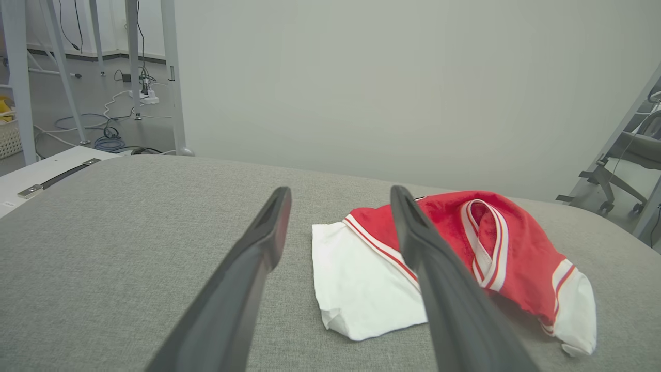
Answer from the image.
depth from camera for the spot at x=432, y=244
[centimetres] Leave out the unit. 7.5
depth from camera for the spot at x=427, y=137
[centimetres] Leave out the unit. 66.5
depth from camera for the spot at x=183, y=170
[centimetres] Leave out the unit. 39.3
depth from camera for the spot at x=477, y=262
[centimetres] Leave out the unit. 26.0
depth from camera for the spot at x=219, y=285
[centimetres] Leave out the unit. 6.3
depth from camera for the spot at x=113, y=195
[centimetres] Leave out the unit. 31.7
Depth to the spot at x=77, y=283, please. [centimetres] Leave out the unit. 20.9
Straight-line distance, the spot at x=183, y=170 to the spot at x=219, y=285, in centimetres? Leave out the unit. 39.0
